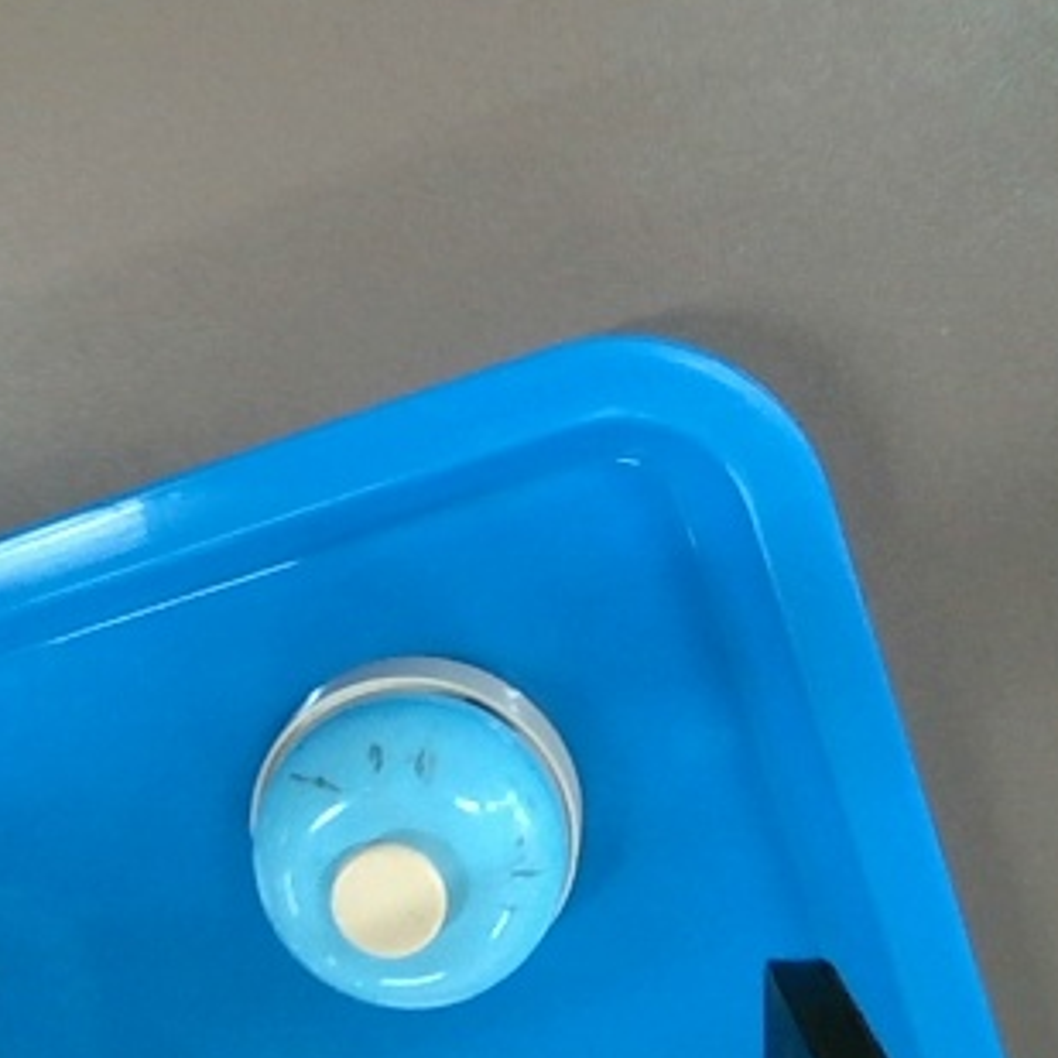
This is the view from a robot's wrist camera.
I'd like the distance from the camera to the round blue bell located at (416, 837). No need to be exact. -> 228 millimeters
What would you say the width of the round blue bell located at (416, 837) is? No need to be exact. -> 60 millimeters
